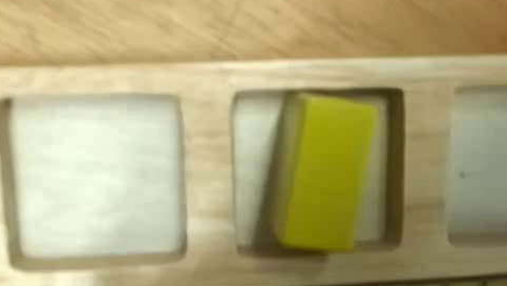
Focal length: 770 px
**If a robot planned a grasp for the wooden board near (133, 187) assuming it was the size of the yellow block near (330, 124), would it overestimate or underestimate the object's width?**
Underestimate

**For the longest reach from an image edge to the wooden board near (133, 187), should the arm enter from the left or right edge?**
Right

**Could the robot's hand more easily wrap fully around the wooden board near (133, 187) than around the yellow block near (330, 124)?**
No

